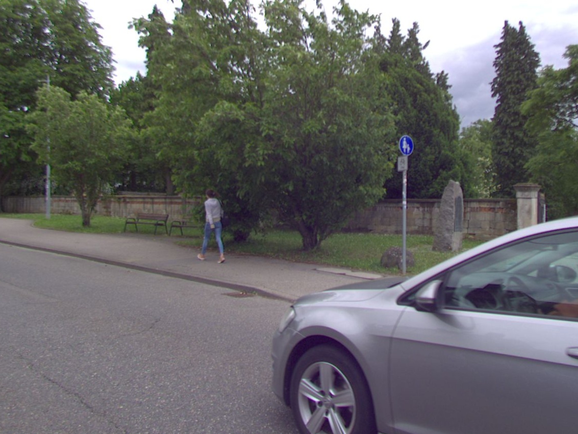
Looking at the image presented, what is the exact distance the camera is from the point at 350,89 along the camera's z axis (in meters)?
13.8

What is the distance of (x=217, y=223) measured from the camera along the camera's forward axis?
12.3 metres

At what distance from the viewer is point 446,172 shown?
723 inches

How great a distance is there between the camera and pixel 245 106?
11.8 metres

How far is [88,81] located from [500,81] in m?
38.8

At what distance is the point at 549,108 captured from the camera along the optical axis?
3804cm

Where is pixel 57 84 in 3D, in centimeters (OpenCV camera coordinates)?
(-1699, -958, 3867)

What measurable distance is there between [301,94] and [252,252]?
5.21m

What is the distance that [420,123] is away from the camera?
18.4m

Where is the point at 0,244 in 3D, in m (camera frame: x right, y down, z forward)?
(-10.81, 0.96, 20.35)

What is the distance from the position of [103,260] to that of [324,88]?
25.7 feet

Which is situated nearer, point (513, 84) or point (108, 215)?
point (108, 215)

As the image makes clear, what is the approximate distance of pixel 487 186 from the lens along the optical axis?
18.6 meters

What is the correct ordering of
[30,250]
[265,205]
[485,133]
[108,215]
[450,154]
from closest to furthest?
[265,205]
[30,250]
[450,154]
[108,215]
[485,133]

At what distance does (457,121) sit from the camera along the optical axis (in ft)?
64.1

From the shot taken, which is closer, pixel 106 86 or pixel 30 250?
pixel 30 250

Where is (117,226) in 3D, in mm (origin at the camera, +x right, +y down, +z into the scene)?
(-9769, 482, 30225)

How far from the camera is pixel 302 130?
12.7 m

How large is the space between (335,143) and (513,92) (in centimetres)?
4484

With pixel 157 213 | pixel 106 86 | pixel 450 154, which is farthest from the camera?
pixel 106 86

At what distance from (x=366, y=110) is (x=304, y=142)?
179cm

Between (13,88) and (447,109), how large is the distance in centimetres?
3200

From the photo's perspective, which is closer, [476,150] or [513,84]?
[476,150]
